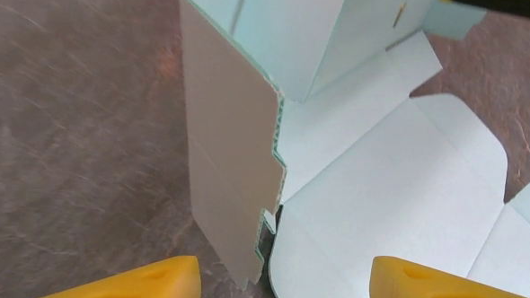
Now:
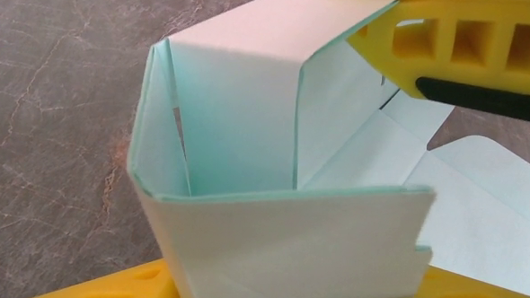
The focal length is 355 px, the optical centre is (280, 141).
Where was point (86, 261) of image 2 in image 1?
[131, 142]
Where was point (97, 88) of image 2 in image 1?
[149, 10]
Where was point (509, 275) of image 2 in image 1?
[456, 229]
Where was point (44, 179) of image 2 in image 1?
[101, 73]
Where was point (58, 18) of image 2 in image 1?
out of view
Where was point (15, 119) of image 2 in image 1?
[80, 19]
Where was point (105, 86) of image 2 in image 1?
[155, 10]
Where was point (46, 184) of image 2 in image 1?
[103, 76]
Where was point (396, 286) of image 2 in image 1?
moved
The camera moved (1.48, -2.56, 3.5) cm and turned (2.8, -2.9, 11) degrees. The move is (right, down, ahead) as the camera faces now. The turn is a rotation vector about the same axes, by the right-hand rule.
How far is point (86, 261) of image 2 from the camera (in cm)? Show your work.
In image 1: (131, 142)
Lens distortion: small
Corrected for the turn = (131, 142) rotated by (-2.8, 2.9, -11) degrees = (156, 185)
Shift in y = 185 − 261 = -76 px
Pixels from centre = 185 − 141 = 44 px
Depth = (focal length × move down − pixels from centre × move ahead) / shift = (355 × (-2.56) − 44 × 3.5) / (-76) = (-908.8 − 154) / (-76) = -1062.8 / (-76) = 14.0 cm
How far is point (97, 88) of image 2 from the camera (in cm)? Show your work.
In image 1: (149, 10)
Lens distortion: small
Corrected for the turn = (149, 10) rotated by (-2.8, 2.9, -11) degrees = (151, 56)
Shift in x = 151 − 97 = 54 px
Pixels from centre = 151 − 280 = -129 px
Depth = (focal length × move right − pixels from centre × move ahead) / shift = (355 × 1.48 − (-129) × 3.5) / 54 = (525.4 − (-451.5)) / 54 = 976.9 / 54 = 18.1 cm
